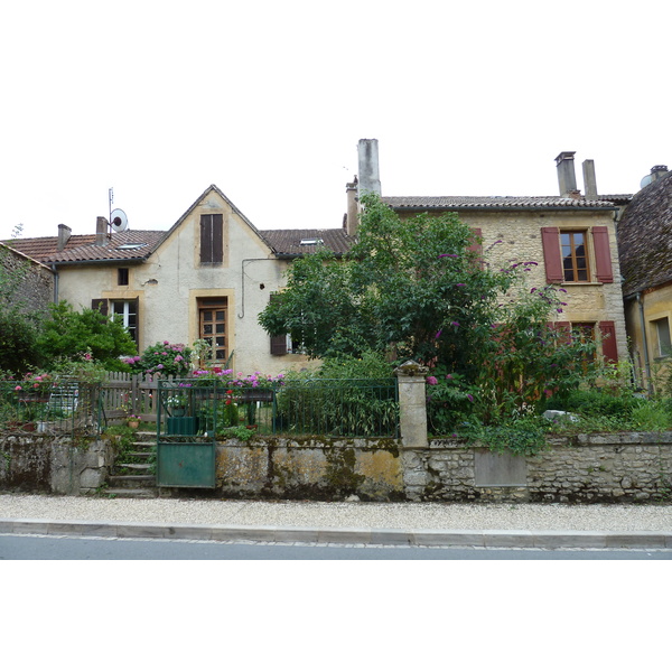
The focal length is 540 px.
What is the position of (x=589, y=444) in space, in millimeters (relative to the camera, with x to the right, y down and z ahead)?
(3717, 1584, 7891)

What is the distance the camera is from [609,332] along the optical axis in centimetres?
1617

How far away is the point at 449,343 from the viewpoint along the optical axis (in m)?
9.24

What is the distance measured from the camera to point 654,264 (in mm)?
16312

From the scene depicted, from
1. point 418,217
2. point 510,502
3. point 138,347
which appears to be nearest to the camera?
point 510,502

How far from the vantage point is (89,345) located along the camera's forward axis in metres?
13.0

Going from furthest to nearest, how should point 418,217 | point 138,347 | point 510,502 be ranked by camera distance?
1. point 138,347
2. point 418,217
3. point 510,502

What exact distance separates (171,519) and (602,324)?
46.0 feet

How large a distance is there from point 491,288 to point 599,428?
8.82 feet

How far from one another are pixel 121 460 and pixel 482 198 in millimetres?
13751

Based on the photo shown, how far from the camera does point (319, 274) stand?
10.4 m

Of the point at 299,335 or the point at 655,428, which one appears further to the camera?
the point at 299,335

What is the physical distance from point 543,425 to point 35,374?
8945 millimetres

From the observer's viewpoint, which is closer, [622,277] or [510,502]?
[510,502]

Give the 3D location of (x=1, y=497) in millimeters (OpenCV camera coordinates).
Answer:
(-5112, 2475, 8234)

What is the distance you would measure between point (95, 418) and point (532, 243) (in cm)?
1326

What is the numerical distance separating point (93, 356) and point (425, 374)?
29.2 feet

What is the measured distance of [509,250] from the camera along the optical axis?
1647cm

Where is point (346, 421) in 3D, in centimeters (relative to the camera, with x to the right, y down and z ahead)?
(16, 132, 833)

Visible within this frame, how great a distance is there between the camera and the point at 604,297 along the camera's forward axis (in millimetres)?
16578

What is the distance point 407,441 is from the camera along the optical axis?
797 centimetres

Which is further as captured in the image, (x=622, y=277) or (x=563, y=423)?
(x=622, y=277)

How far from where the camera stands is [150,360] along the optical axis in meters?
14.2
